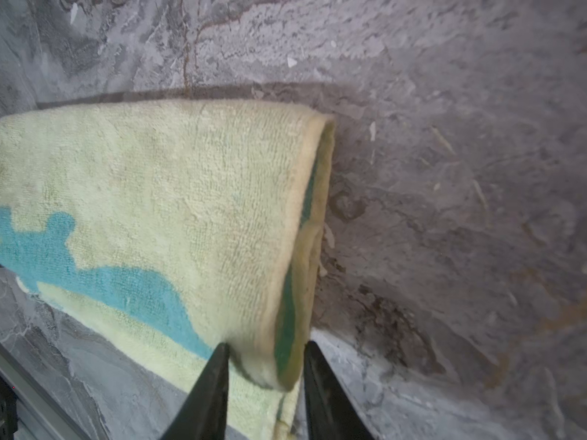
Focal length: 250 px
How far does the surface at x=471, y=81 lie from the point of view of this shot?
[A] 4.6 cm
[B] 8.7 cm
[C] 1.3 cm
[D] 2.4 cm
[B]
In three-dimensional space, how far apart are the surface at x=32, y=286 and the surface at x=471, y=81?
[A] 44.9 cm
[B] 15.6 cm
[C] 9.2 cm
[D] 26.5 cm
[D]
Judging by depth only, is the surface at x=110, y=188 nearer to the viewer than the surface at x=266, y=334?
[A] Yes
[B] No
[B]
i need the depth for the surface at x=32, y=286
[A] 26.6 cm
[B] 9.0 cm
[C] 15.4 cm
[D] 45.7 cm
[C]
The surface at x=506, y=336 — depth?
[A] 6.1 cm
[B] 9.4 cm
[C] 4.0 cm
[B]
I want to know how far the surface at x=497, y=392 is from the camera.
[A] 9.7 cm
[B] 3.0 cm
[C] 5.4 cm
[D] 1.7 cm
[A]
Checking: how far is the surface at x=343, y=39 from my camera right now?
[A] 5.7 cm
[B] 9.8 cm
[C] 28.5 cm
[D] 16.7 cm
[B]
